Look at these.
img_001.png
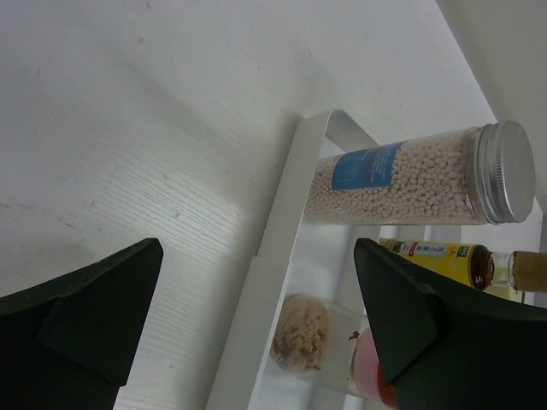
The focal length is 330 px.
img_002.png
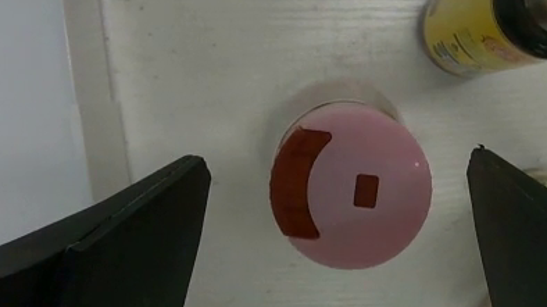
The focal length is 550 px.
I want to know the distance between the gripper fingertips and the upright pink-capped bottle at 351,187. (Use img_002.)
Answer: 0.4 inches
